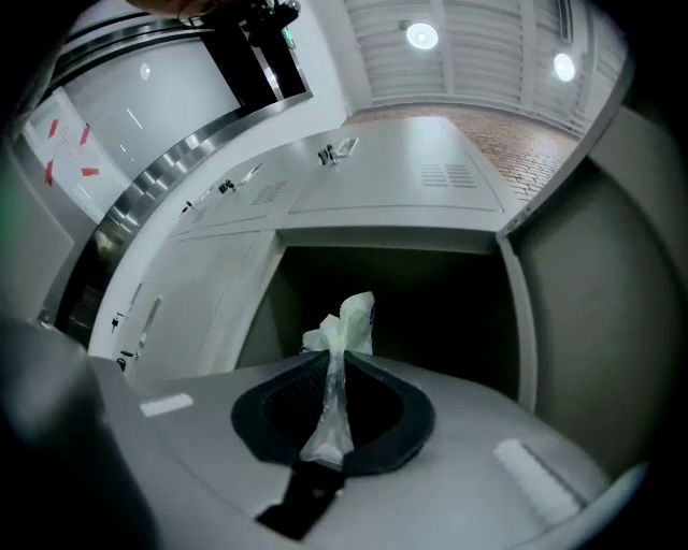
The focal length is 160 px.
I want to know how far the bag at (x=347, y=321) is from the camera. -> 113 millimetres.
How far from the surface at (x=442, y=138) is the bag at (x=347, y=321)? -> 377 millimetres.
At what distance from the camera does the surface at (x=239, y=196) appear? -> 321 millimetres.
If I'm looking through this camera, how far away is the surface at (x=442, y=138)? -> 235 millimetres.
